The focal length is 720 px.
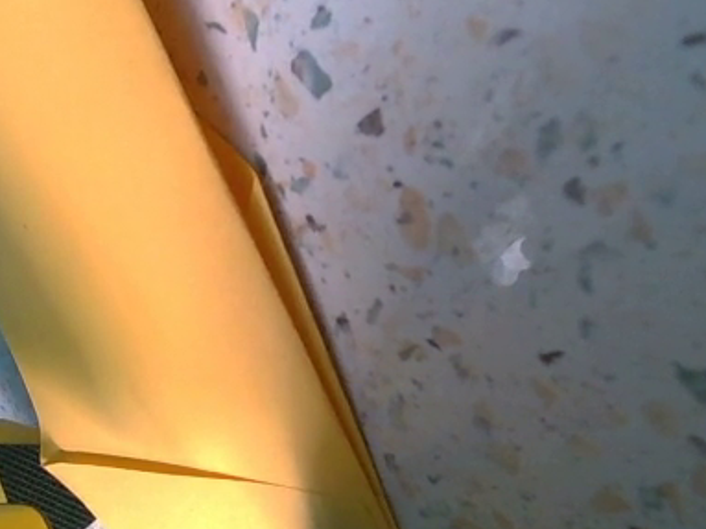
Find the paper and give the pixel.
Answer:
(72, 220)

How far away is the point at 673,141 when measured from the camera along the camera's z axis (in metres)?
0.046

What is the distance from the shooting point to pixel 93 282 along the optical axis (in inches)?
4.35

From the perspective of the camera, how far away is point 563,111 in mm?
50

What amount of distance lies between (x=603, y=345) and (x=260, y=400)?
4.8cm

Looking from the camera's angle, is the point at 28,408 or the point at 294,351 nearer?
the point at 294,351

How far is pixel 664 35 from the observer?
0.044 meters

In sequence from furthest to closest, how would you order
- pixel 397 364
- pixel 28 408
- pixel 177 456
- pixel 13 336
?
pixel 28 408, pixel 13 336, pixel 177 456, pixel 397 364

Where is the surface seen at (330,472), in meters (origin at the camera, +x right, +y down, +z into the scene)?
(-0.003, 0.025, 0.085)

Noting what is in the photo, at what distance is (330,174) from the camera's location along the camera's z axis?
6.7 centimetres

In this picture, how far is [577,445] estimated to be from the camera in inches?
2.35

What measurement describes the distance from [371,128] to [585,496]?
36mm

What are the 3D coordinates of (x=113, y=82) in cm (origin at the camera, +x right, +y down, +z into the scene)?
(-2.8, -2.2, 8.4)

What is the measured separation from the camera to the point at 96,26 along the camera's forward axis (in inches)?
3.24

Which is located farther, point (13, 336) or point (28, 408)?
point (28, 408)

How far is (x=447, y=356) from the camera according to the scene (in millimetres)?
66

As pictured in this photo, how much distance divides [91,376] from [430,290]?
0.274 feet

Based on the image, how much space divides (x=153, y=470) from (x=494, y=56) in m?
0.097
